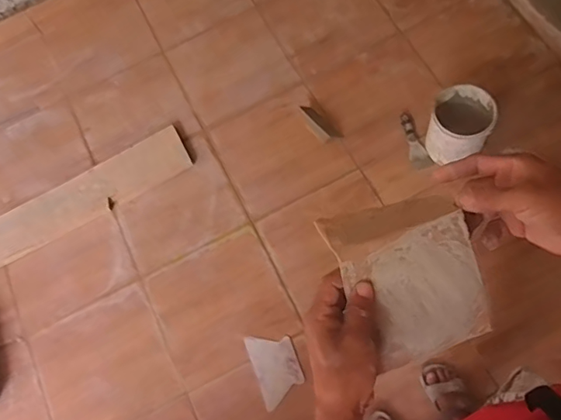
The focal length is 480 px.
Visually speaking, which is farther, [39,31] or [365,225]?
[39,31]

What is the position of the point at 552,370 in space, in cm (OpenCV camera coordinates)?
(72.4, 42.9, 121.2)

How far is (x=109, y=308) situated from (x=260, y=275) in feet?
1.531

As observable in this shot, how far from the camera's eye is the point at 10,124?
1.713 metres

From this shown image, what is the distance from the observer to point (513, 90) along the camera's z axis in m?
1.497

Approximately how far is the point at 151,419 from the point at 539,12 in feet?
5.622

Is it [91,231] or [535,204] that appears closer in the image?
[535,204]

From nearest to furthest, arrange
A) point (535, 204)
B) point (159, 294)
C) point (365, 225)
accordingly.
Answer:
point (535, 204)
point (365, 225)
point (159, 294)

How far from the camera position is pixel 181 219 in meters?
1.519

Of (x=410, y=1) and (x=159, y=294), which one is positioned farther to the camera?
(x=410, y=1)

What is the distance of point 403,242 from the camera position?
0.426m

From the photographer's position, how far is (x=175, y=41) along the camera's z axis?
70.91 inches

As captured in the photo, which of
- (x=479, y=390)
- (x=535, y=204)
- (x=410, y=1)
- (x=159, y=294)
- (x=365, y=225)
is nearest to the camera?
(x=535, y=204)

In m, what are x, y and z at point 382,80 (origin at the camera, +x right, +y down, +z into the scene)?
(0.345, -0.428, 1.626)

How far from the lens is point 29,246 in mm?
1536

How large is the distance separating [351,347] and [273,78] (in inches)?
55.41

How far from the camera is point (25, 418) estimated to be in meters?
1.325

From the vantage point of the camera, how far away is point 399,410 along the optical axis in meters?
1.276

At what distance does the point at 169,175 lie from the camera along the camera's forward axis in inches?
62.15

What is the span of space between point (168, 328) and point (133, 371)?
0.156 metres

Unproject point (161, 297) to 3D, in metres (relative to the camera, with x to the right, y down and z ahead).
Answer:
(-0.357, 0.271, 1.446)

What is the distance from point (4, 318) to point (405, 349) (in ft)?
4.591

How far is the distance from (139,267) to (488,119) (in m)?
1.117
